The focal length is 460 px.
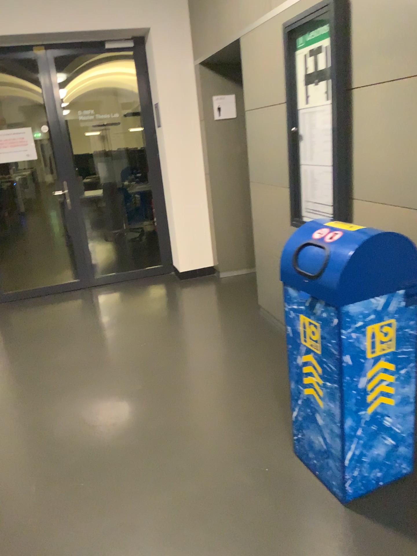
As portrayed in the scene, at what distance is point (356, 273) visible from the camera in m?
1.52

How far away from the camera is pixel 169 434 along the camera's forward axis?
235cm

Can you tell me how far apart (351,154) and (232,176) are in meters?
2.33

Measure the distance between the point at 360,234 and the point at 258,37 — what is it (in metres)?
2.05

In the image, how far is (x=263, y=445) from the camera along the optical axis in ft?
7.26

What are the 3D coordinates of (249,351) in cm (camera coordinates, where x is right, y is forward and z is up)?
(29, 313, -54)

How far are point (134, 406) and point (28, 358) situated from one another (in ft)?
3.85

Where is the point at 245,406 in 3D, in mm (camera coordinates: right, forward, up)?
(208, 2531, -738)

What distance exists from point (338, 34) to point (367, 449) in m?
1.82

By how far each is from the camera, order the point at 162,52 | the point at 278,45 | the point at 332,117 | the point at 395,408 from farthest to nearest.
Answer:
the point at 162,52 > the point at 278,45 > the point at 332,117 > the point at 395,408

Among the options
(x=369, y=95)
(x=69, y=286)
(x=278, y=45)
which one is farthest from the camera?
(x=69, y=286)

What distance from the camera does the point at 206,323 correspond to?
3.66m

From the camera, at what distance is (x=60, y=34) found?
4.05m

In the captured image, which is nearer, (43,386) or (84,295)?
(43,386)

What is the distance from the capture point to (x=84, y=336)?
3.64 metres

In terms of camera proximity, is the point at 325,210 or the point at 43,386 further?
the point at 43,386

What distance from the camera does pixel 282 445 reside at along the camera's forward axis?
220 cm

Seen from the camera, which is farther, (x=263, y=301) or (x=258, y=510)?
(x=263, y=301)

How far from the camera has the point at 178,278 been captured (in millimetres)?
4914

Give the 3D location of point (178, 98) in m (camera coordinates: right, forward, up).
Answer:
(-0.29, 4.50, 1.70)

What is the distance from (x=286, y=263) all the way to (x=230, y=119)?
283 centimetres

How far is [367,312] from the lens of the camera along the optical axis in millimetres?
1570

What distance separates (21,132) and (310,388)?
12.8 ft
